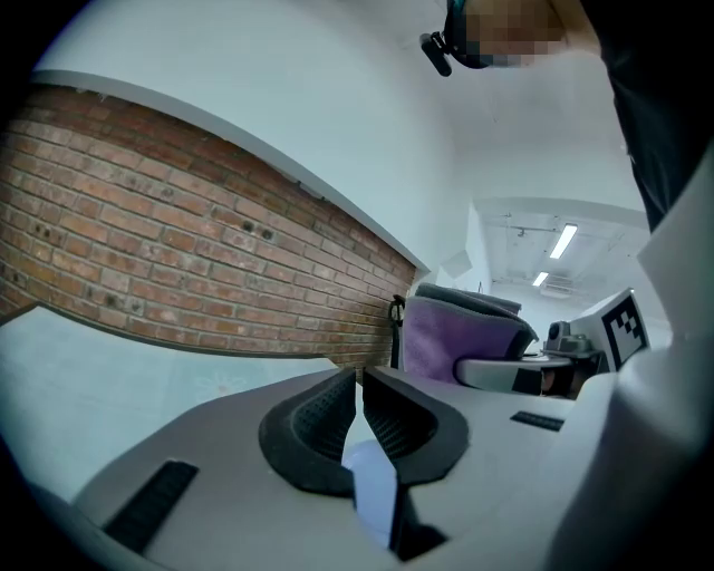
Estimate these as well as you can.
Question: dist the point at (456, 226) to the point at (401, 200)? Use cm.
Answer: Somewhere around 59.8 cm.

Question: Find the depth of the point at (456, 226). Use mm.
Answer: I'd estimate 1114 mm.

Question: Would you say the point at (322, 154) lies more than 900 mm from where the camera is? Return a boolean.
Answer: false

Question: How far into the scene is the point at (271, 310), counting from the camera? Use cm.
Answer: 59.2 cm.

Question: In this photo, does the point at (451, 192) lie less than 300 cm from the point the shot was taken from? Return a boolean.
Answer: true

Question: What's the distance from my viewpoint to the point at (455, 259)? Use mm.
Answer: Roughly 1143 mm from the viewpoint.

